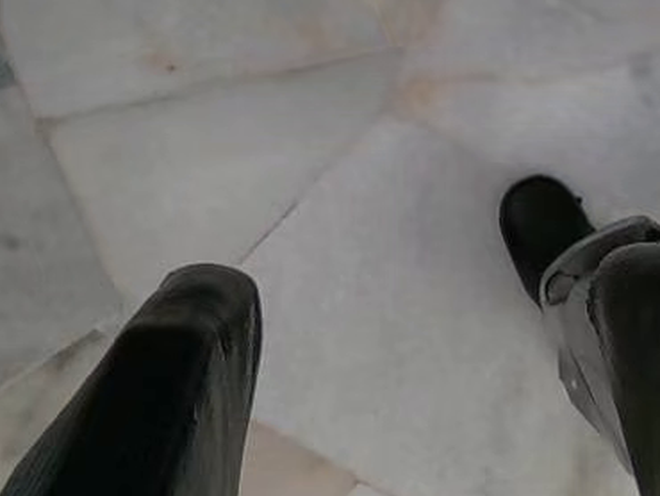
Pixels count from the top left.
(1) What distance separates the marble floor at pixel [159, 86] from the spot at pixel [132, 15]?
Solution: 64 millimeters.
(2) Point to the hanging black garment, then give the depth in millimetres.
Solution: Not in frame.
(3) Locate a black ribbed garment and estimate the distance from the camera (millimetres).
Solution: Black ribbed garment not visible.
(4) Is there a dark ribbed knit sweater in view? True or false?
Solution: False.
